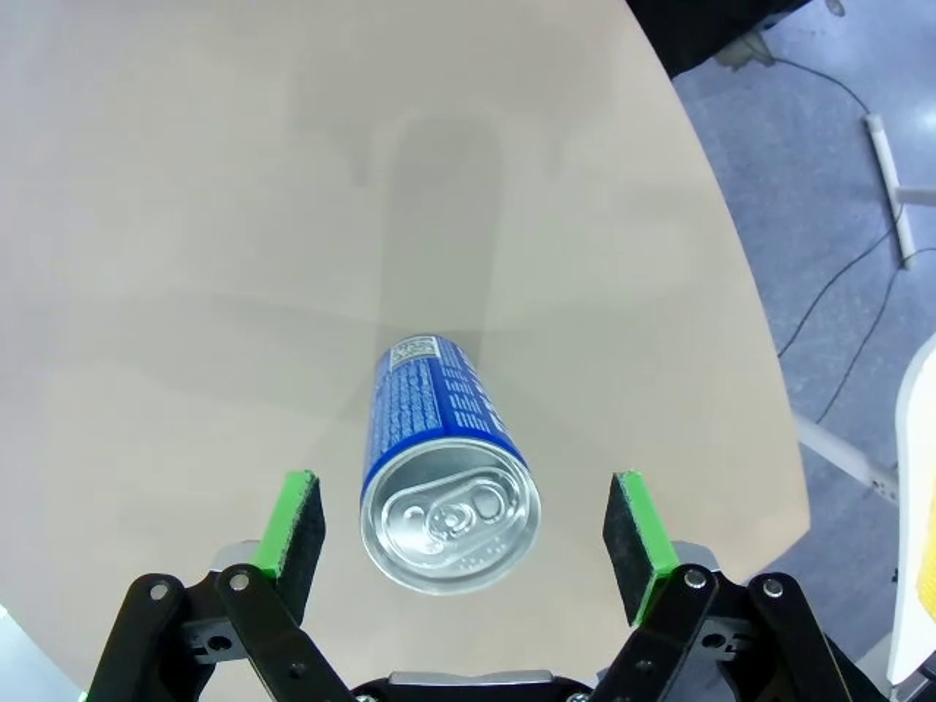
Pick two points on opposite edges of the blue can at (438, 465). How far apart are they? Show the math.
Real size ≈ 4.5 cm
Endpoints: (367, 465), (527, 465)
Apparent size = 527 - 367 = 160 px
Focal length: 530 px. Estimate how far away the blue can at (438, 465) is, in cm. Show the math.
Depth = focal length × real size / apparent size = 530 × 4.5 / 160 = 14.9 cm
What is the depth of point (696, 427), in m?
0.299
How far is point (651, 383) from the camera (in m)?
0.288
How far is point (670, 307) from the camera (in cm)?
27.7
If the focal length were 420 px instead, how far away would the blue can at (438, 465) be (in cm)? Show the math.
Depth = focal length × real size / apparent size = 420 × 4.5 / 160 = 11.8 cm
